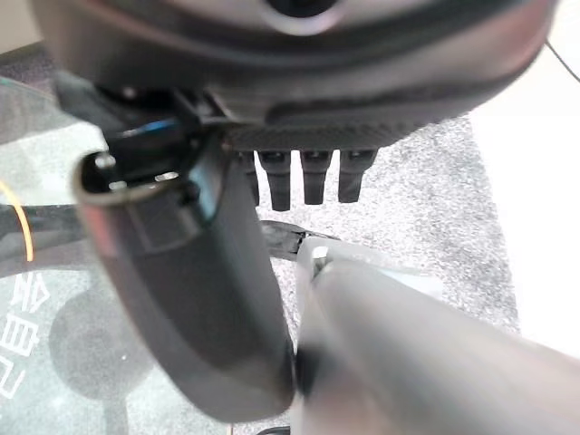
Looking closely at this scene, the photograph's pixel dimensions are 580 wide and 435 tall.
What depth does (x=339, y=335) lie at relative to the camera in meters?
0.099

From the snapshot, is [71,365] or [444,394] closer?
[444,394]

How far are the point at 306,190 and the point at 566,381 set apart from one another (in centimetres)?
12.1

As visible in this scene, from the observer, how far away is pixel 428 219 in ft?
1.638

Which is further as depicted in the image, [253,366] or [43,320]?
[43,320]

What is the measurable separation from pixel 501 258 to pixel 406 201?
198mm

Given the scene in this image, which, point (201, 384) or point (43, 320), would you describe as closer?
point (201, 384)

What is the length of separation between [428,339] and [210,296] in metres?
0.068

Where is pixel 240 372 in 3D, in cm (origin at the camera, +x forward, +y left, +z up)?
(9.1, 1.5, -4.8)

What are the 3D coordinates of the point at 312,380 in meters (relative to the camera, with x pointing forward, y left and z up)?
(0.103, -0.009, -0.058)

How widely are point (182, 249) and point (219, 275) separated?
1.3cm

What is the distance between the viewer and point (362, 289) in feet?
0.362

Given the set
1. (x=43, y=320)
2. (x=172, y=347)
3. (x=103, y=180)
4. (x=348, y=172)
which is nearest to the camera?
(x=103, y=180)

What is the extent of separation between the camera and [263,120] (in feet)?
0.203

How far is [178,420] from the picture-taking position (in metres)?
0.511

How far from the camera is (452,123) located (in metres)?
0.509

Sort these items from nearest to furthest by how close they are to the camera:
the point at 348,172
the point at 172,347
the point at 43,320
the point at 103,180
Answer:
the point at 103,180
the point at 172,347
the point at 348,172
the point at 43,320

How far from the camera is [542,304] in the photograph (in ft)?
1.587

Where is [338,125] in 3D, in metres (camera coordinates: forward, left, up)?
(0.066, -0.012, 0.024)

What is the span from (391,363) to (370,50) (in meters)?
0.082

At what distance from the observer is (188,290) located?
0.227 feet

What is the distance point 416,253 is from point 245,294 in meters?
0.486

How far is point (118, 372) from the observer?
519 millimetres
